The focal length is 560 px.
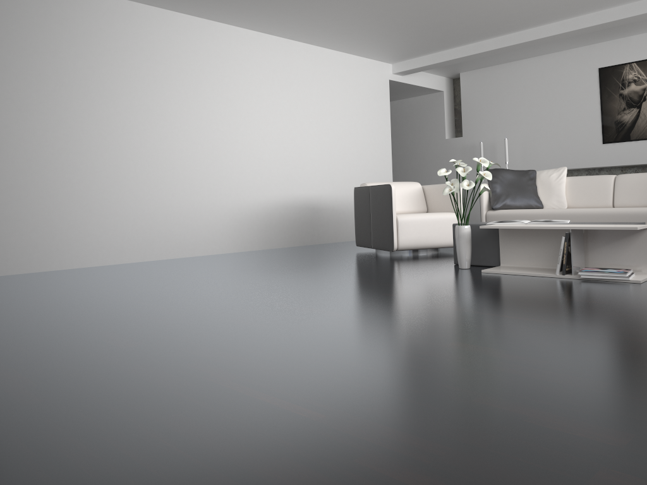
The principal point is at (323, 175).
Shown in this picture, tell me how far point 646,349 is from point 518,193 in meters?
4.10

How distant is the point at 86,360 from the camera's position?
1.86 metres

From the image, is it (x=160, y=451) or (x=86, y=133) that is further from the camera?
(x=86, y=133)

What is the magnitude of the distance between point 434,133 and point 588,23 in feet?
11.0

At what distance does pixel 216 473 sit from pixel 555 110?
301 inches

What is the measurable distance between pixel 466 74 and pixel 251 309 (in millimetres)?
6937

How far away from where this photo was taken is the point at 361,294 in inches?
119

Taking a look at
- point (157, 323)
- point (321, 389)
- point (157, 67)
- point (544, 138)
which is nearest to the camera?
point (321, 389)

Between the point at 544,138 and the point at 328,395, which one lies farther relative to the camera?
the point at 544,138

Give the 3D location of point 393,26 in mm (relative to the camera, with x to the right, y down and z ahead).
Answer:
(805, -1709, 6354)

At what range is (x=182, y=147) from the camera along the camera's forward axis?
5.64m

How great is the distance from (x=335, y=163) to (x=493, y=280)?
3.96 metres

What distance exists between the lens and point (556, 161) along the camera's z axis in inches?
303

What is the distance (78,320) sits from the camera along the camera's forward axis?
2.54m

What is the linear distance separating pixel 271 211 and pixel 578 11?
159 inches

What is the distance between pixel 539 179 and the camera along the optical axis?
19.4 ft

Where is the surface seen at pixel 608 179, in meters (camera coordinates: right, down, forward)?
(2.84, 0.03, 5.54)

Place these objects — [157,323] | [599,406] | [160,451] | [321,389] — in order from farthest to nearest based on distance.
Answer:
[157,323] → [321,389] → [599,406] → [160,451]

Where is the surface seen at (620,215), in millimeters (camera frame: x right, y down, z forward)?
(2595, 343, 4856)

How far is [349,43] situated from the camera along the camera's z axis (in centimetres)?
701

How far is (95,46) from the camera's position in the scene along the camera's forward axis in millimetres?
5076

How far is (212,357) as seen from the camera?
6.08 feet

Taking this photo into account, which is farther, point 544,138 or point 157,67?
point 544,138
